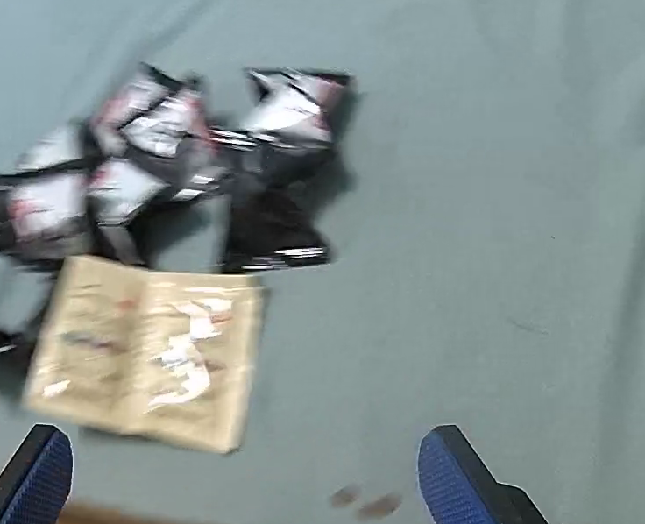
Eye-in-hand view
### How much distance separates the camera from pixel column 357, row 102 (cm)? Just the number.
30.0

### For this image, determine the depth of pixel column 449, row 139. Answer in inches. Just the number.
10.8

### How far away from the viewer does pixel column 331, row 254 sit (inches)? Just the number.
10.0

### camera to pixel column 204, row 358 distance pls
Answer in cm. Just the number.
23.7

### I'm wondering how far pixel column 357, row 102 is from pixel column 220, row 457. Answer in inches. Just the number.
7.9

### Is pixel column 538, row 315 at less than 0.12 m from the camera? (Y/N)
N

